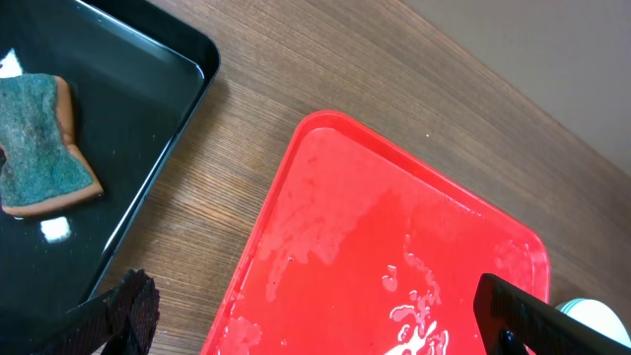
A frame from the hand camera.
How far away does point x=418, y=186 sit from the point where this was shot?
38.5 cm
How far is point x=315, y=199 from me, looking through this camera?
32.4 cm
I'd like the distance from the camera to point x=532, y=245.
44.2 cm
What's the depth to point x=232, y=298?
26.7 cm
please estimate depth for point x=335, y=102
36.3 cm
What depth would a depth sensor at the camera report for point x=425, y=38?
45.1 cm
How far does the camera sit from point x=477, y=256?
40.3 cm
